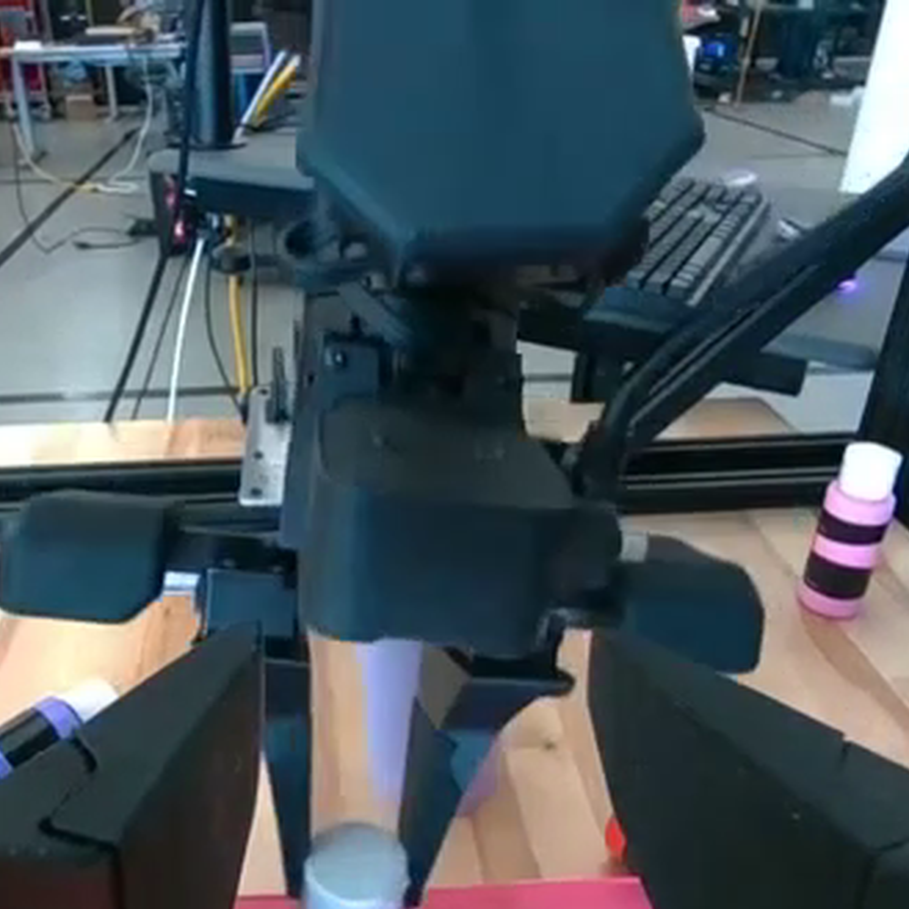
The longest visible dimension of the pink bottle @ (x=857, y=509) is 0.10 metres.
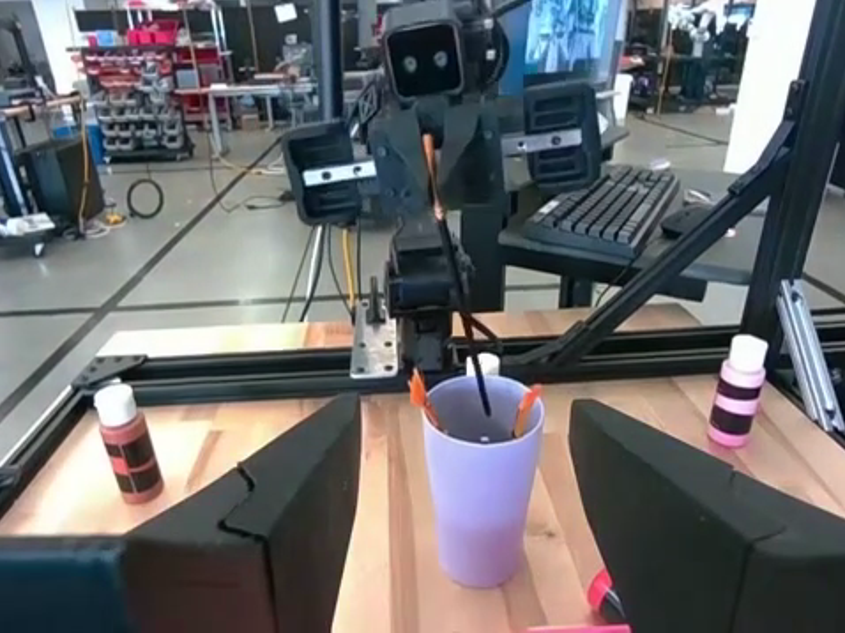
The longest visible dimension of the purple cup is 0.12 metres.
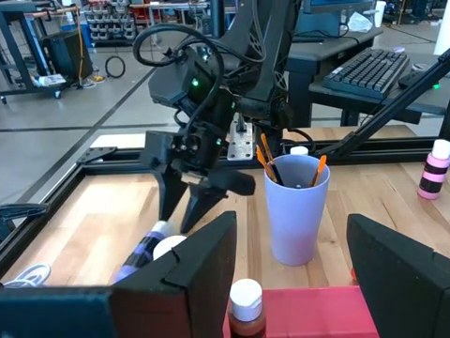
The longest visible dimension of the lilac cup is 0.14 metres.
